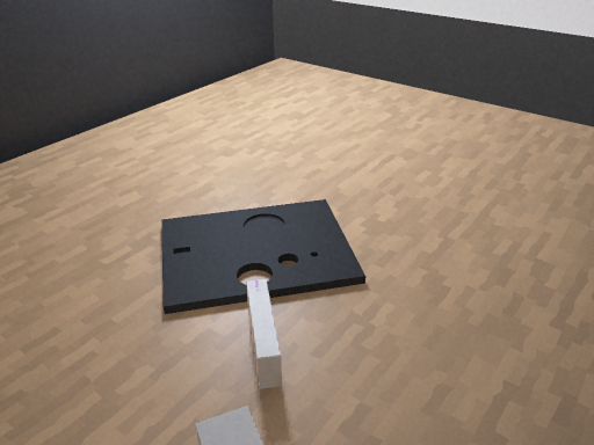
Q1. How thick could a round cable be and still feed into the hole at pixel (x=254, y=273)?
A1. 4.0 cm

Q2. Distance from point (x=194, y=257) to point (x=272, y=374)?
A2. 20.2 cm

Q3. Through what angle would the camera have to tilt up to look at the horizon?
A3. 34 deg

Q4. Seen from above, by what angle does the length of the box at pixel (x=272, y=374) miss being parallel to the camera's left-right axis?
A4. 80 deg

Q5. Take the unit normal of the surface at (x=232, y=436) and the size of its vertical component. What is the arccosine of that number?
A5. 0 deg

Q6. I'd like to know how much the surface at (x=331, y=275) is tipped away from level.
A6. 2 deg

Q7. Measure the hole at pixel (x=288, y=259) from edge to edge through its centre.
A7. 2.4 cm

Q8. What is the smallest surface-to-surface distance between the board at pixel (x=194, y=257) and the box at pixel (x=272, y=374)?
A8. 1.4 cm

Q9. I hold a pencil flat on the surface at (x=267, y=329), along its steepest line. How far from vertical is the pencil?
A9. 90 deg

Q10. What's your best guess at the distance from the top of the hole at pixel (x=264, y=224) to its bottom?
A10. 0.4 cm

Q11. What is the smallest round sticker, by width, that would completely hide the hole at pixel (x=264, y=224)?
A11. 5.3 cm

